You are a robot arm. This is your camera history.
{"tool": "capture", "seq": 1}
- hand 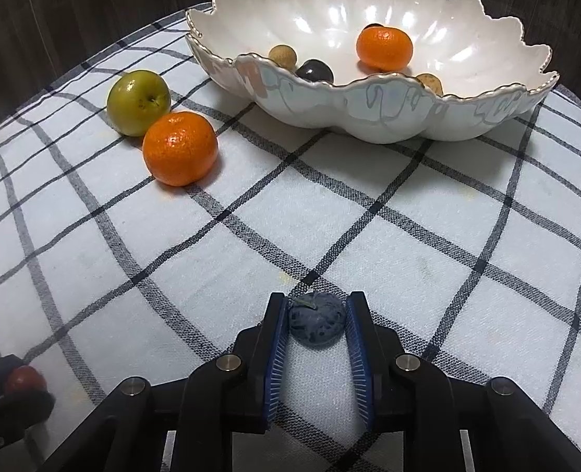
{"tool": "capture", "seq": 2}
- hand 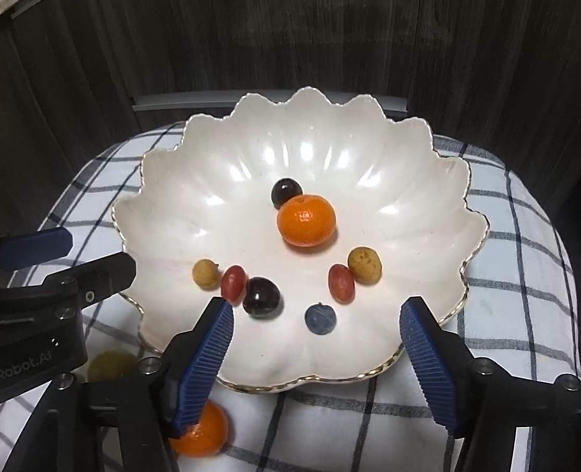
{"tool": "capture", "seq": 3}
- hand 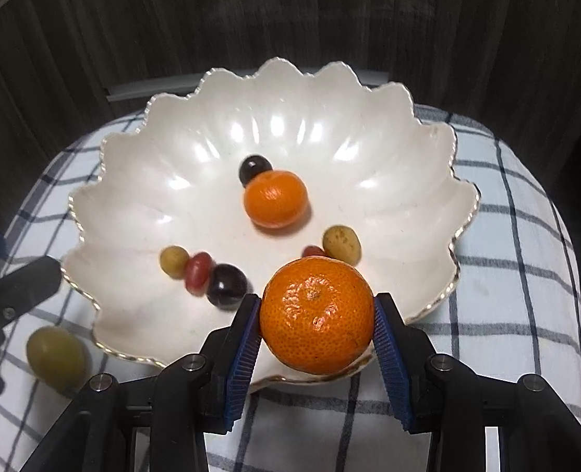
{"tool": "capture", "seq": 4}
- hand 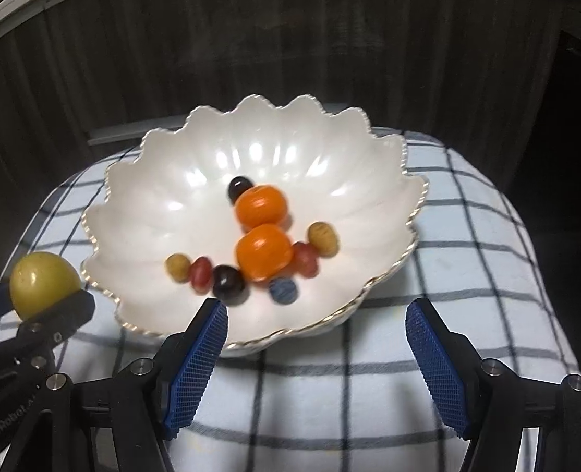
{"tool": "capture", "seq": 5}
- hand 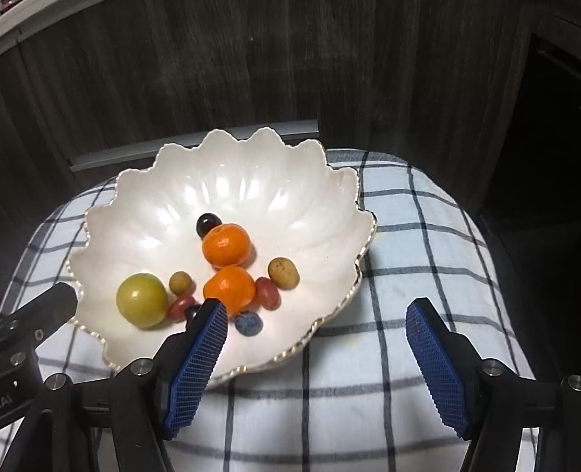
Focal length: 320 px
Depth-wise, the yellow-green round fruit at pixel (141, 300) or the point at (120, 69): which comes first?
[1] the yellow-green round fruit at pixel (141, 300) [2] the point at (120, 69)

1

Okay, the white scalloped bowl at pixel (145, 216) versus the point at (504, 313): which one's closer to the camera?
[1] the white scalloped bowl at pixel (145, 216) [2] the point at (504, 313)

2

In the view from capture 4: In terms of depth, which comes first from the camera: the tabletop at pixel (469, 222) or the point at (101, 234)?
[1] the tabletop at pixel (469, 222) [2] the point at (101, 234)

2

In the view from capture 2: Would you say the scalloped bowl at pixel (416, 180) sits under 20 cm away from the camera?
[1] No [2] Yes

1

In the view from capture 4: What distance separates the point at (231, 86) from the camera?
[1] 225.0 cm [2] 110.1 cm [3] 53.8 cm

3

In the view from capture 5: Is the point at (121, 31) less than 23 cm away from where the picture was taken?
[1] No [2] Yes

1

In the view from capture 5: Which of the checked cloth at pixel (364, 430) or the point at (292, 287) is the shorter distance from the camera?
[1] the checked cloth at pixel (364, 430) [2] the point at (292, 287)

1

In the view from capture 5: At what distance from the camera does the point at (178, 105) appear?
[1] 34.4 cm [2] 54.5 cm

2

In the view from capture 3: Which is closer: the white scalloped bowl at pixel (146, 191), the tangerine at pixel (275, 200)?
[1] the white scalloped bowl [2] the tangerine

2

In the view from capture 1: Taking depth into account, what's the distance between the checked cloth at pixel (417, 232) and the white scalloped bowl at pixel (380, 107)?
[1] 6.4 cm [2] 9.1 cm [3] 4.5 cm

1

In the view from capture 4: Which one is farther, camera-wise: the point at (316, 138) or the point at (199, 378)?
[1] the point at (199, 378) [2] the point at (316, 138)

2

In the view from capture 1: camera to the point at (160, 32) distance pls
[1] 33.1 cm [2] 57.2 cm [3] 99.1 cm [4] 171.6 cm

1

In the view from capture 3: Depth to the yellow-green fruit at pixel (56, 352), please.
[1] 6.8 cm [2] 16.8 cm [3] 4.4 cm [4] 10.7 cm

2

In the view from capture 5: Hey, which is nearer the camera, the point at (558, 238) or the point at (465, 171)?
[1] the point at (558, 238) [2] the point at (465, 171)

1

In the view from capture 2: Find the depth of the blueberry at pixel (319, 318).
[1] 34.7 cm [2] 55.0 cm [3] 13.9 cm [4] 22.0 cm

4

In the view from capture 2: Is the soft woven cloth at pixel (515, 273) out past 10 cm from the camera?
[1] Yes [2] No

1

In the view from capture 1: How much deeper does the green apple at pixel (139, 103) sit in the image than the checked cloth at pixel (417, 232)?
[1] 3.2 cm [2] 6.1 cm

1

